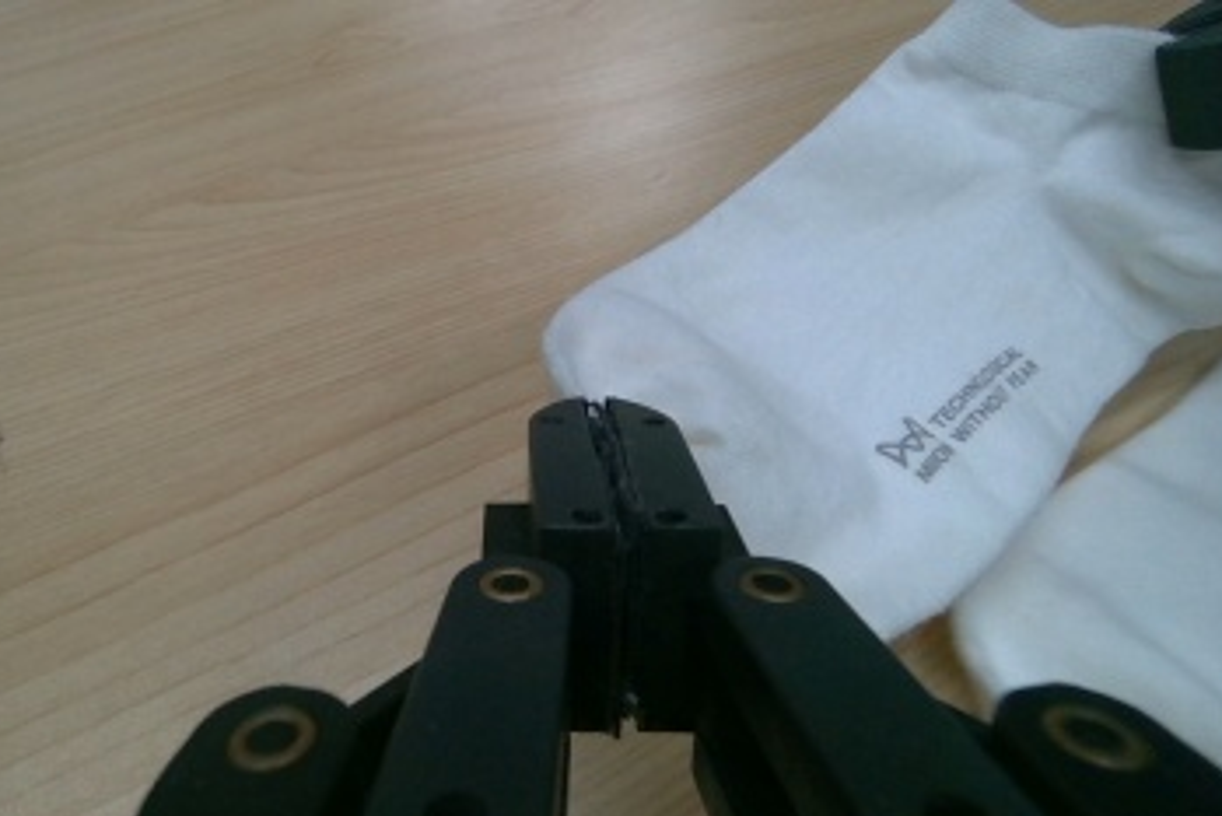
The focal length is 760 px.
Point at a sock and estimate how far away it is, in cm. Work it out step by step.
Pixel: (887, 327)
Edges: (807, 141), (1059, 468)
Size in the image = sqrt((1059 - 807)^2 + (468 - 141)^2) = 413 px
Physical size ≈ 8.1 cm
Depth = focal length * physical size / size in the image = 760 * 8.1 / 413 = 14.9 cm
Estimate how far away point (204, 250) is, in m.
0.216
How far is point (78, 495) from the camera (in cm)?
17.4
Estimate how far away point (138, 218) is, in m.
0.224
